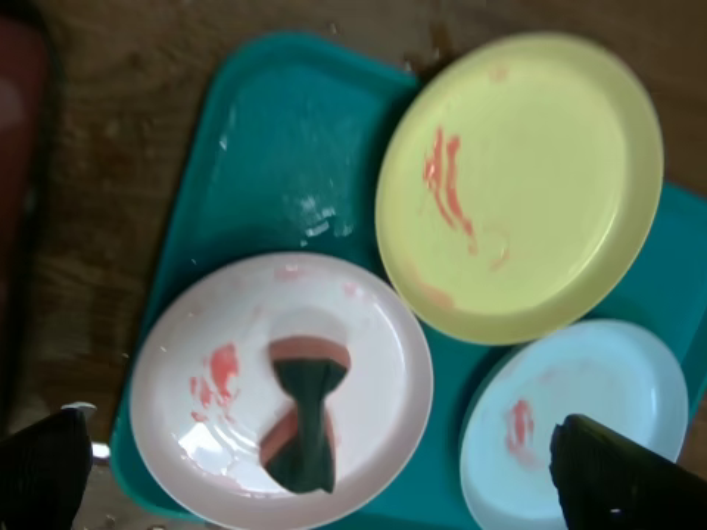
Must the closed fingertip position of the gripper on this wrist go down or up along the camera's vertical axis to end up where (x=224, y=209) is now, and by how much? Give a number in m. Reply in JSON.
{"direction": "up", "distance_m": 0.067}

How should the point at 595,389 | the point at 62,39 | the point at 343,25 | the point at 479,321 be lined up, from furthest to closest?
the point at 595,389 > the point at 479,321 > the point at 343,25 > the point at 62,39

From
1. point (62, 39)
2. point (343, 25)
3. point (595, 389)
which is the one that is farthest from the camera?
point (595, 389)

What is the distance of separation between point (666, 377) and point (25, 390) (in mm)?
444

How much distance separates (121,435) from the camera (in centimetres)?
27.9

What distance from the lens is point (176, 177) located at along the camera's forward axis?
270 millimetres

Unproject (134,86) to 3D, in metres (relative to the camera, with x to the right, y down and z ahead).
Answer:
(-0.120, -0.098, 0.255)

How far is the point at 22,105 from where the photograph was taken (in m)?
0.24

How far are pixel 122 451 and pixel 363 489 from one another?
157mm

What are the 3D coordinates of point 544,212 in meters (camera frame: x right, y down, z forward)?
(0.124, -0.034, 0.320)

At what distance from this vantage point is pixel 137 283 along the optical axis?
0.904ft

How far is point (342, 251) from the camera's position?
0.30 metres

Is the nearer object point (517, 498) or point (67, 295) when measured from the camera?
point (67, 295)

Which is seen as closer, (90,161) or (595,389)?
(90,161)

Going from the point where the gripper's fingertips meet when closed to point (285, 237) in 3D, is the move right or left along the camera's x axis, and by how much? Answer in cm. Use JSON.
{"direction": "left", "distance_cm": 3.5}

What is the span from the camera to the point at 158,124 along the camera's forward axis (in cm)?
26.2

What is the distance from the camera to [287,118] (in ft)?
0.91

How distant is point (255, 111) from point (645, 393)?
358mm

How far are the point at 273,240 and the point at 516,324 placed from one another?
6.77 inches

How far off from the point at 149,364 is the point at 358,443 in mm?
149

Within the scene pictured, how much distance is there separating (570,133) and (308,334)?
0.20 m

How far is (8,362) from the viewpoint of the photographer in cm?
26.5

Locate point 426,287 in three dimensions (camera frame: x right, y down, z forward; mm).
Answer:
(46, 15, 309)

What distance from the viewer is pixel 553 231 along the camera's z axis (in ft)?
1.07

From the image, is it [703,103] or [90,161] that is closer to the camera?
[90,161]

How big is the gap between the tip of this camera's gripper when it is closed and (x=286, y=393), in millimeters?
221

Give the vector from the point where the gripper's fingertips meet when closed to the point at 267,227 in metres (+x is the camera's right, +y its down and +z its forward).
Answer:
(-0.045, -0.057, 0.191)
